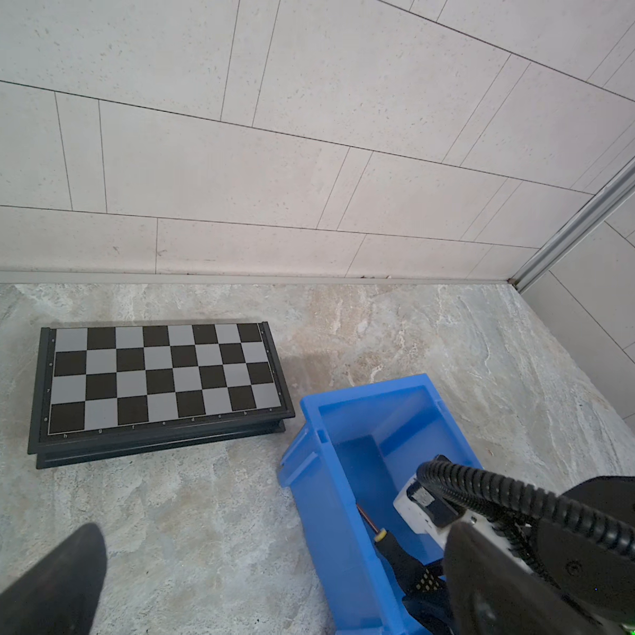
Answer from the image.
[request] The screwdriver is on the left or the right of the end effector? Reply in plain English.
[reply] To grasp the screwdriver, the jaws have to slide right.
[request] distance left right from fingers to the black-and-grey checkerboard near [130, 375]? Reply in plain English.
[reply] To be in line with the black-and-grey checkerboard, the fingertips should slide 14.9 centimeters left.
[request] How far vertically does the screwdriver sit from the gripper's forward line, in the gripper's own frame? Reply in plain English.
[reply] The up/down move of the end effector in its own frame that lines it up with the screwdriver is 19.7 centimeters down.
[request] What is the forward (approach-axis) distance from the jaw tips to the screwdriver? Reply in plain English.
[reply] Looking down the gripper's axis, the fingertips are behind the screwdriver by 9.8 centimeters.
